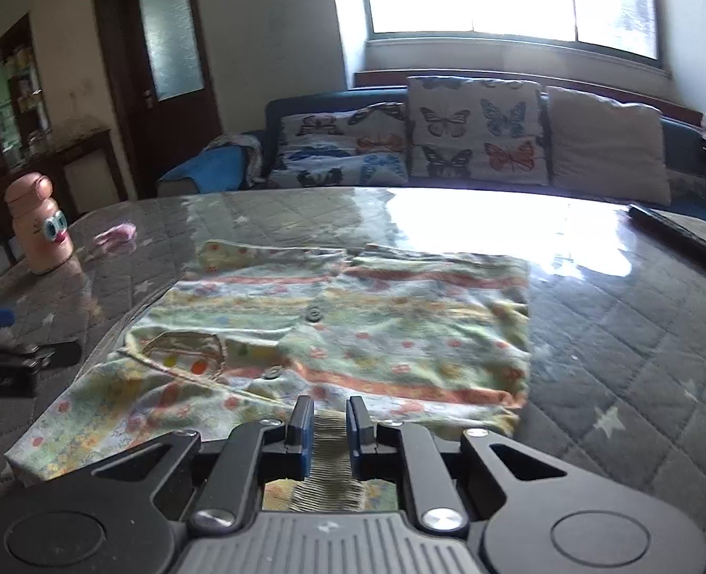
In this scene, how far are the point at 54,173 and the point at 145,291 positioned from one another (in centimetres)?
285.6

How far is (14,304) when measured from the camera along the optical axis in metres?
0.40

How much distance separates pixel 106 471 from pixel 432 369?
0.703ft

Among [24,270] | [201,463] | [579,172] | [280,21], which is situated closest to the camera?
[201,463]

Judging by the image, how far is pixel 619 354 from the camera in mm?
238

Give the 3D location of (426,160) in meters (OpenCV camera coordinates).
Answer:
(0.321, -0.549, 1.618)

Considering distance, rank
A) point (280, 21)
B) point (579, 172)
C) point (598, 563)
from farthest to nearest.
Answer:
point (280, 21)
point (579, 172)
point (598, 563)

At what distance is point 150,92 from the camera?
2252 mm

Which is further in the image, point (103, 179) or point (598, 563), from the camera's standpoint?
point (103, 179)

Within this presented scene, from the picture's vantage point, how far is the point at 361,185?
155.9 centimetres

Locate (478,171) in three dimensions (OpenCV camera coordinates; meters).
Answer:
(0.533, -0.491, 1.542)

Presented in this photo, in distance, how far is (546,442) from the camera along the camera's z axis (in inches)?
7.49

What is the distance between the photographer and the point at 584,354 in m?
0.24

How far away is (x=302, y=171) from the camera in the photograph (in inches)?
62.38

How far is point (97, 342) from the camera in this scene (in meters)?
0.31

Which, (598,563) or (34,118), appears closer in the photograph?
(598,563)

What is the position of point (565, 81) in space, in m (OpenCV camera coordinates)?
(1.238, -1.195, 1.777)

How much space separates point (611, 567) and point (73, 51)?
3.23m

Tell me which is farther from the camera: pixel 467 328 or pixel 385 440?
pixel 467 328

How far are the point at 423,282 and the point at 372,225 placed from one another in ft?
0.48

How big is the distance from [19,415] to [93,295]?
187mm

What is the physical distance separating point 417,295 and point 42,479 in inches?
12.40

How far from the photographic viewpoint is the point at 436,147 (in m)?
1.59
